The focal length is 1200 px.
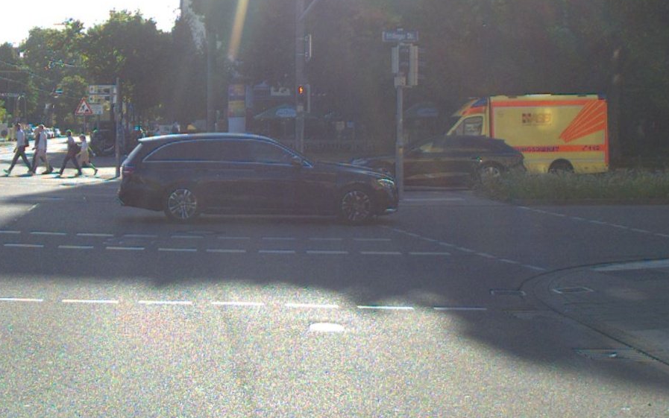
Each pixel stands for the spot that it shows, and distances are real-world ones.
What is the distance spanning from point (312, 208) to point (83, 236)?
4471 mm

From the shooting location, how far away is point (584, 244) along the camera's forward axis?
705 inches

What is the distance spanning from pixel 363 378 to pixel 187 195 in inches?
492

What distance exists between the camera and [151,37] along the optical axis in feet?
249

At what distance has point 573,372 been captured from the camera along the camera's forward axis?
28.3ft

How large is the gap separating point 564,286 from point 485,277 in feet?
3.94

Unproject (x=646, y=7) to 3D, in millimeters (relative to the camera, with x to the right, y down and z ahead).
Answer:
(11247, -6988, 44728)

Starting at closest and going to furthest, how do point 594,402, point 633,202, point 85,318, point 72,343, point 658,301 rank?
1. point 594,402
2. point 72,343
3. point 85,318
4. point 658,301
5. point 633,202

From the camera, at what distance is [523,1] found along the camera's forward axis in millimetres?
43180

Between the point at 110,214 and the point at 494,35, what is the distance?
27951 mm

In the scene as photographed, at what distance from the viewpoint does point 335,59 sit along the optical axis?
1767 inches

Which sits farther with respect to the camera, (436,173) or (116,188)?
(436,173)

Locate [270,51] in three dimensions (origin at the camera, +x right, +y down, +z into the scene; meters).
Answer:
(-2.45, -5.74, 45.86)

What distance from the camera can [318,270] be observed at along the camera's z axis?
14223 millimetres

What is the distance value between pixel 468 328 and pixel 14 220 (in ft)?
36.7

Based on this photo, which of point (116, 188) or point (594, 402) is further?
point (116, 188)

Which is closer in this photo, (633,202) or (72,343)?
(72,343)

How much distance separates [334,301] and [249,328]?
75.5 inches

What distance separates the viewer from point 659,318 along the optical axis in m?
10.9

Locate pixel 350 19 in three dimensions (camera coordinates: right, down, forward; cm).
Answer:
(60, -662, 4426)

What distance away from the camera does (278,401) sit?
24.2ft

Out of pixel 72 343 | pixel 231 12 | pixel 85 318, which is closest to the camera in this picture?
pixel 72 343

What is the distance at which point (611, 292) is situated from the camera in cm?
1253
